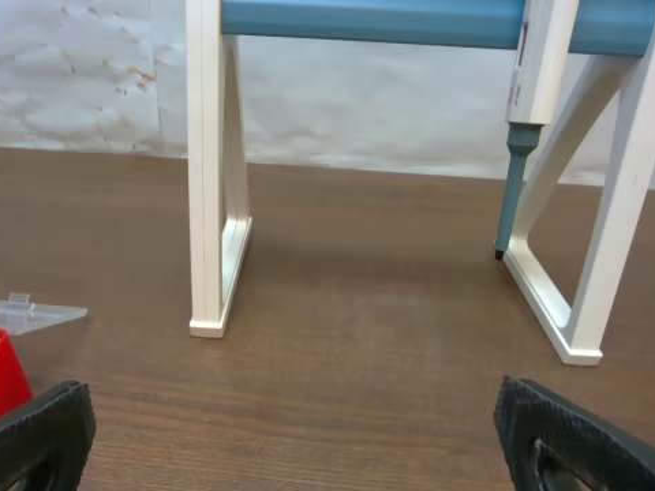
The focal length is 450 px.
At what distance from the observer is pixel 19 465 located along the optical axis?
70mm

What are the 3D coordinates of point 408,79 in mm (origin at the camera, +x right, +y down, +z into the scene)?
(102, -210, 574)

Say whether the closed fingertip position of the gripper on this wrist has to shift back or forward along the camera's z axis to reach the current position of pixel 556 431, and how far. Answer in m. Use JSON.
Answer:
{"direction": "back", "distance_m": 0.017}

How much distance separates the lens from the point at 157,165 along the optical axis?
1.950ft

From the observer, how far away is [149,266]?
1.344 feet

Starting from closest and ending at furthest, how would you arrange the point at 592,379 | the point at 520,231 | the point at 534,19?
1. the point at 534,19
2. the point at 592,379
3. the point at 520,231

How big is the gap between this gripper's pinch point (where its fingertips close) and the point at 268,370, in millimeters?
236

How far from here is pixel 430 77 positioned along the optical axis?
573mm

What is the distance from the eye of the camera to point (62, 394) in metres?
0.08

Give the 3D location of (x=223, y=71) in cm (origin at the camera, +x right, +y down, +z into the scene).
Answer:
(-6.8, -11.3, 28.8)

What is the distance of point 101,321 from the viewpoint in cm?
34.8

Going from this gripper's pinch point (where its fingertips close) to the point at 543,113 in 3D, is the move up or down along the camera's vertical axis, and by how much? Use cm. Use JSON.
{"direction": "up", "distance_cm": 10.8}

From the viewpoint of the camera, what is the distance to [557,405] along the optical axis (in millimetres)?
84

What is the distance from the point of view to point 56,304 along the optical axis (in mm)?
357

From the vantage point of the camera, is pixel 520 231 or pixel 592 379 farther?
pixel 520 231

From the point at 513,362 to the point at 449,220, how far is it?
21.3 centimetres

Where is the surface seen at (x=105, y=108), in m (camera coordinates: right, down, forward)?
(-0.301, -0.186, 0.587)

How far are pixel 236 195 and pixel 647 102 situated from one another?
0.32 metres

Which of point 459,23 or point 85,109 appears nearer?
point 459,23

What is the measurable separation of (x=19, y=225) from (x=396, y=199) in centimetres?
42.7

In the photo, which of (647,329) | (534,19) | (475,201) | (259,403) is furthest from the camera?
(475,201)

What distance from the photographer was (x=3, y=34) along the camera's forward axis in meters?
0.54

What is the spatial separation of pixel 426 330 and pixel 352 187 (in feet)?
0.85

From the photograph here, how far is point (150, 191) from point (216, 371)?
0.30 meters

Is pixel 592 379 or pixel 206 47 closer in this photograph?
pixel 206 47

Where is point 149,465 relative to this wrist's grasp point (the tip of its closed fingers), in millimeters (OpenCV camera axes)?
(-99, 99, 156)

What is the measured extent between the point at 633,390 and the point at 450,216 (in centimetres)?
25.6
